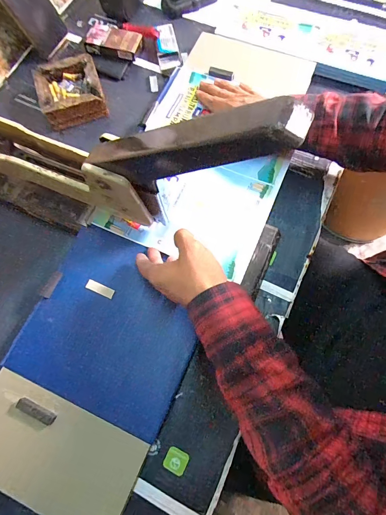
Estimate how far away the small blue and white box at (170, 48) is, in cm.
54.1
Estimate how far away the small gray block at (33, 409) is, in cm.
35.1
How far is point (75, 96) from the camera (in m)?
0.48
